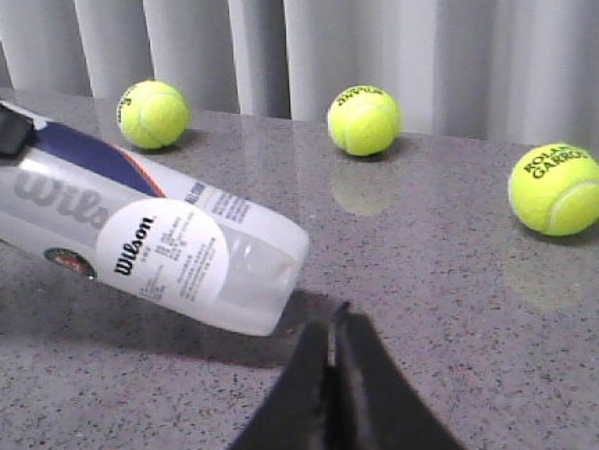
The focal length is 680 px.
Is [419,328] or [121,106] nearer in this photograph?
[419,328]

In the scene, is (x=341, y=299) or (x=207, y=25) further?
(x=207, y=25)

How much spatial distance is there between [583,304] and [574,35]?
0.972 ft

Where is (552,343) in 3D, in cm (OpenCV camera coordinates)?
(14.6, 6.8, 39.8)

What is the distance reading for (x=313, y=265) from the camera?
1.599 ft

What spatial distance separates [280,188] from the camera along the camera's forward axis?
599 mm

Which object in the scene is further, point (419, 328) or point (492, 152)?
point (492, 152)

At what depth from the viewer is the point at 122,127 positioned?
67.1cm

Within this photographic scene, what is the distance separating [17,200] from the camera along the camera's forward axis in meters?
0.343

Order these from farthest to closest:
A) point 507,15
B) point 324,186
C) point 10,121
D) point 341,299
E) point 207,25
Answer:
1. point 207,25
2. point 507,15
3. point 324,186
4. point 341,299
5. point 10,121

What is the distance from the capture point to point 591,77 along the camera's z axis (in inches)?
24.93

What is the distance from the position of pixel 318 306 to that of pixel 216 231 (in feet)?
0.379

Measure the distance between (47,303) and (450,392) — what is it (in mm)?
271

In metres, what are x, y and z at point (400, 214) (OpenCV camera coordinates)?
(0.081, -0.008, 0.542)

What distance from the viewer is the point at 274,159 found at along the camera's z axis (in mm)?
653

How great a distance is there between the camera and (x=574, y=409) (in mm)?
355

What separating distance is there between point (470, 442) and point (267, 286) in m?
0.126

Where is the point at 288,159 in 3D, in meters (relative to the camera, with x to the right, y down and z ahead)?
(-0.011, -0.063, 0.650)

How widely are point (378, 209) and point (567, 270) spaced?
0.155 meters

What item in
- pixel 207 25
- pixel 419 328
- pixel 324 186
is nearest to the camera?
pixel 419 328

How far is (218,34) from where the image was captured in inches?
30.24

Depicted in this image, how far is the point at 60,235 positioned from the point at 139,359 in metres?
0.101

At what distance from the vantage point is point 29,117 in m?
0.351
